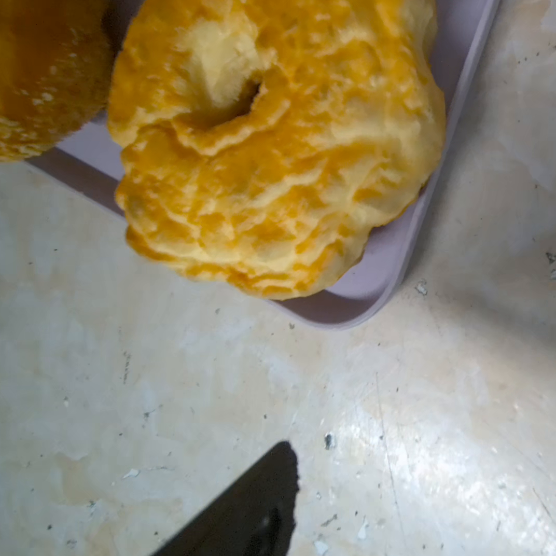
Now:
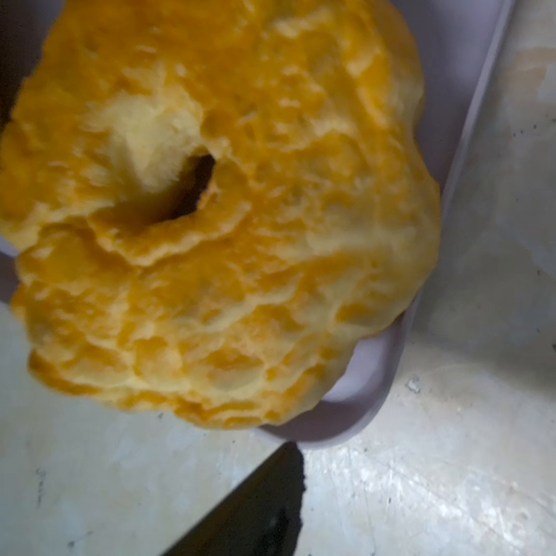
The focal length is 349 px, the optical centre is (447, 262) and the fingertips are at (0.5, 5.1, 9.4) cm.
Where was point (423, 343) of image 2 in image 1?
[431, 251]
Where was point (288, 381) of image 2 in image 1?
[313, 255]
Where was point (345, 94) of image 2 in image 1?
[366, 8]
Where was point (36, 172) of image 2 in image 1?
[138, 84]
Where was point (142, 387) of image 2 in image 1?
[204, 259]
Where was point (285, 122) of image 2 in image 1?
[319, 32]
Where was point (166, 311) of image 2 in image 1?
[224, 190]
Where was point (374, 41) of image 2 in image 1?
out of view
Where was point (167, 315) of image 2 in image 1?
[224, 192]
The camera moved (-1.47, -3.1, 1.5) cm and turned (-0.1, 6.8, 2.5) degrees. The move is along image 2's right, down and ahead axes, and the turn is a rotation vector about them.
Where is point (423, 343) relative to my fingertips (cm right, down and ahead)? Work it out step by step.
Same point in image 1: (431, 251)
Lens distortion: small
With the camera's turn undone = (431, 251) rotated by (0.1, -6.8, -2.5) degrees = (389, 252)
Shift in y = 252 − 343 = -91 px
Pixels from centre = 252 − 262 = -10 px
Depth = (focal length × move down − pixels from centre × move ahead) ÷ shift = (349 × (-3.1) − (-10) × 1.5) ÷ (-91) = (-1081.9 − (-15)) ÷ (-91) = -1066.9 ÷ (-91) = 11.7 cm
Right of the camera ≈ -0.8 cm
Down from the camera ≈ 2.5 cm
Offset = (right, down, depth) − fingertips = (-0.8, 2.5, 11.7) − (0.5, 5.1, 9.4) = (-1.3, -2.6, 2.3) cm
Between the fingers? no
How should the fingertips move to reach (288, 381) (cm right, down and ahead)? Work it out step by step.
Same point in image 1: (313, 255)
Lens distortion: small
With the camera's turn undone = (313, 255) rotated by (0.1, -6.8, -2.5) degrees = (263, 261)
Shift in y = 261 − 381 = -120 px
Pixels from centre = 261 − 262 = -1 px
Depth = (focal length × move down − pixels from centre × move ahead) ÷ shift = (349 × (-3.1) − (-1) × 1.5) ÷ (-120) = (-1081.9 − (-1.5)) ÷ (-120) = -1080.4 ÷ (-120) = 9.0 cm
Right of the camera ≈ -4.1 cm
Down from the camera ≈ 2.9 cm
Offset = (right, down, depth) − fingertips = (-4.1, 2.9, 9.0) − (0.5, 5.1, 9.4) = (-4.6, -2.2, -0.4) cm
Between the fingers? no
